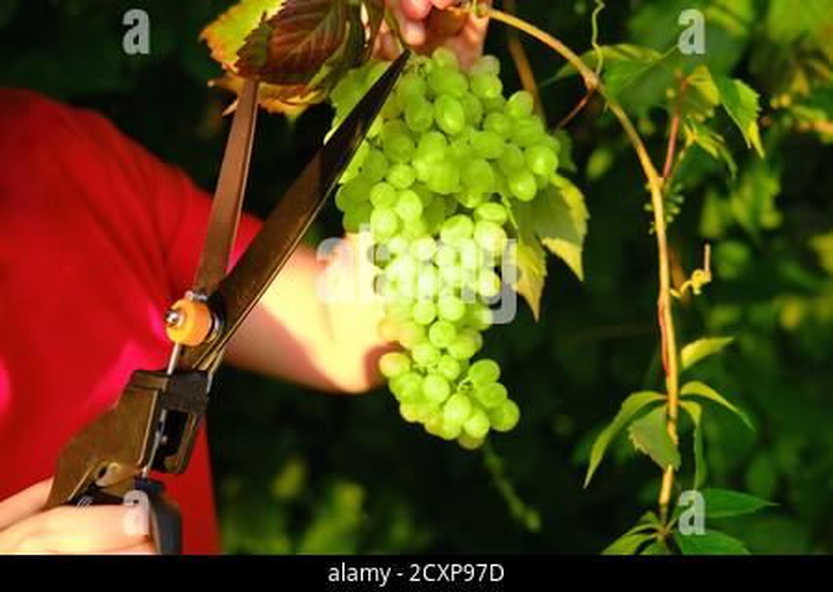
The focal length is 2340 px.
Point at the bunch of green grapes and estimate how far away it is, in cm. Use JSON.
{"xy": [443, 228], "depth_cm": 114.1}
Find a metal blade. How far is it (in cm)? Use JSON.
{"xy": [287, 222], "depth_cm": 107.6}
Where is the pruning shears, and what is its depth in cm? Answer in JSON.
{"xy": [202, 326], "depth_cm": 103.7}
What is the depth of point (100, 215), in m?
1.277
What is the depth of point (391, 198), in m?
1.115
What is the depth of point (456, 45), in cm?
119.5
